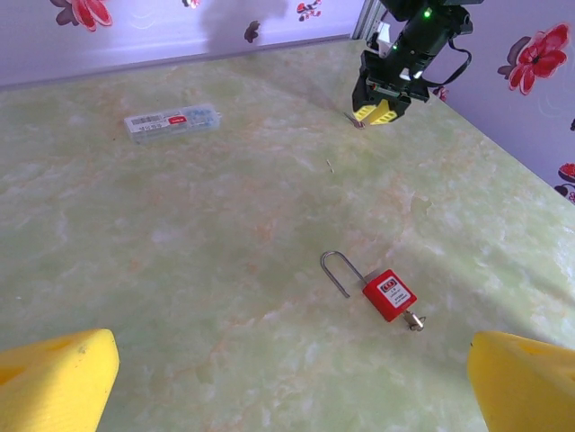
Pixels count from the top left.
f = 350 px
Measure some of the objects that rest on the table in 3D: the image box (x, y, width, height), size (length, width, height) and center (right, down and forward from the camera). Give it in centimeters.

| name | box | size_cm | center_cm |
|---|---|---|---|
| red padlock | [321, 251, 104, 80] | [12.9, 4.7, 2.1] | [9.5, 8.1, 39.7] |

